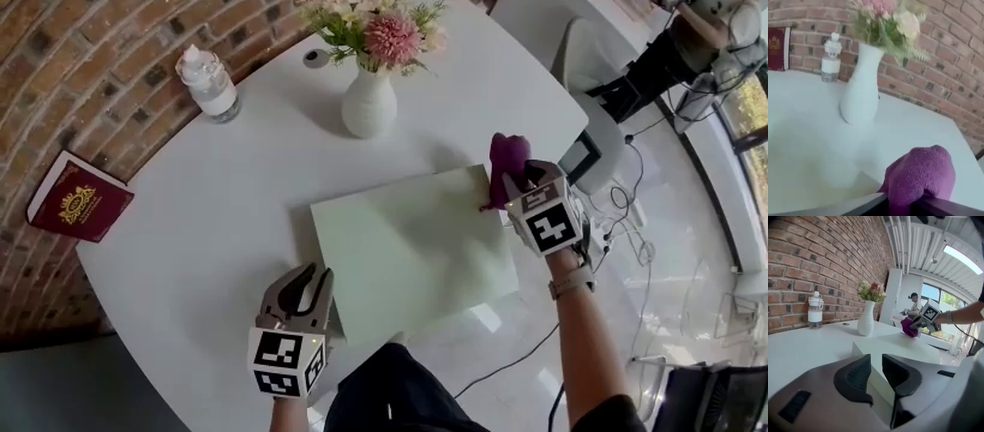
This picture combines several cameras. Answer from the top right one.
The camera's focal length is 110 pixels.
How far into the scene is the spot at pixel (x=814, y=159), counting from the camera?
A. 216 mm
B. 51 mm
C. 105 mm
A
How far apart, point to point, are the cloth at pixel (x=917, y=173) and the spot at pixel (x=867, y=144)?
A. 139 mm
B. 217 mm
B
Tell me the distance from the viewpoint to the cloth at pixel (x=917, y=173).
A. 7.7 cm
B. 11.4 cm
A
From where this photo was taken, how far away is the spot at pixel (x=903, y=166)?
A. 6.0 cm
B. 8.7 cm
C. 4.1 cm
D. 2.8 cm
B
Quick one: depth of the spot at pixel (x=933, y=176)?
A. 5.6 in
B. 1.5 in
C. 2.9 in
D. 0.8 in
C
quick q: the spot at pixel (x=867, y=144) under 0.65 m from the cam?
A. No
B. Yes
B
